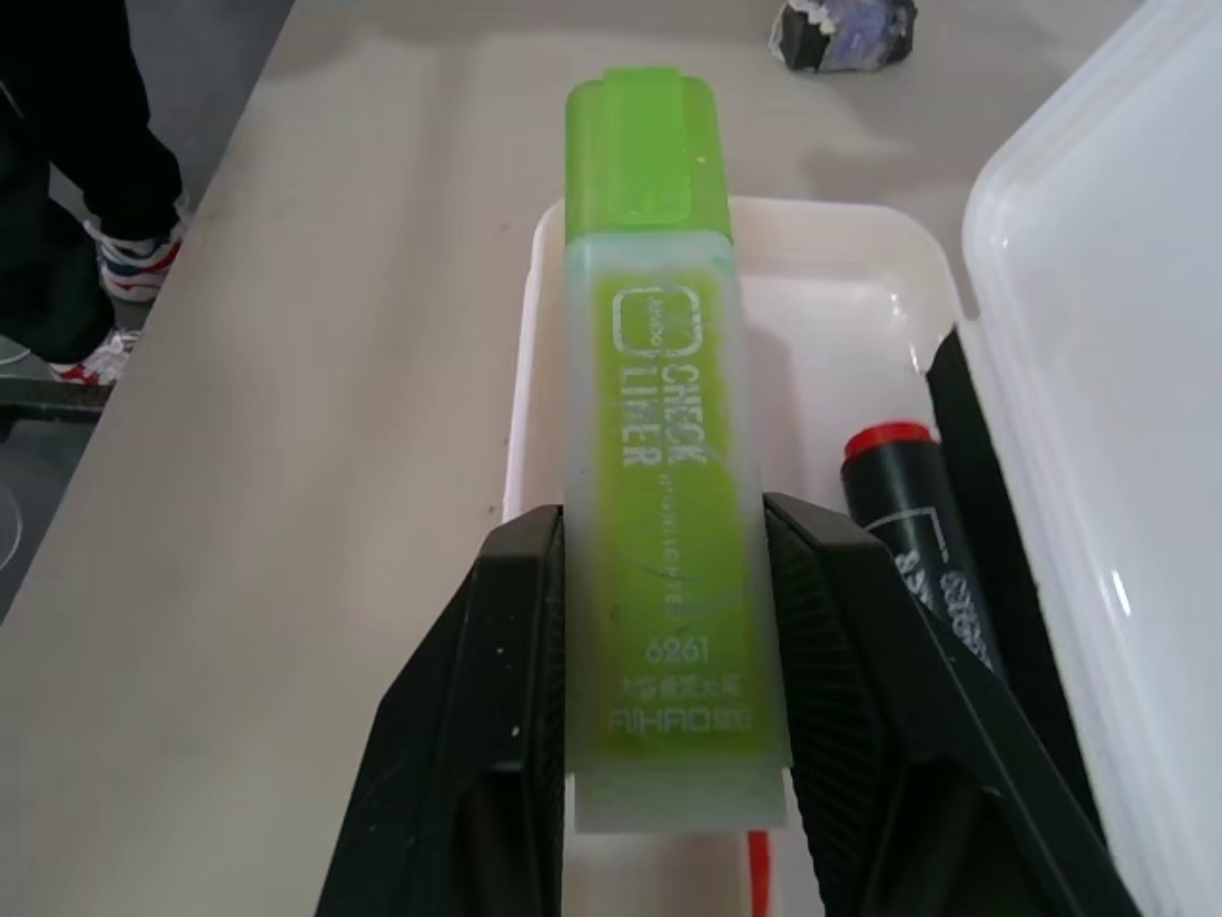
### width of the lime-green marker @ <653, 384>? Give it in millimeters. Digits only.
23

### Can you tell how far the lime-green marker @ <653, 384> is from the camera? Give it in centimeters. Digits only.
9.7

